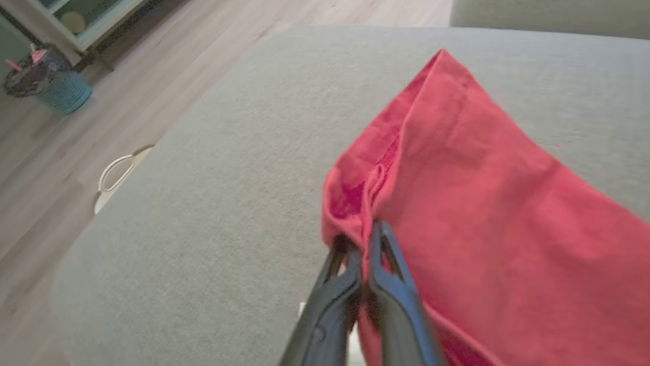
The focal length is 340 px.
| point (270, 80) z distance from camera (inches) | 19.2 |
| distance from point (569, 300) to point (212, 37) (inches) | 81.0 |
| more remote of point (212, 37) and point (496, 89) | point (212, 37) |
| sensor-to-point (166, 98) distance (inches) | 66.5 |
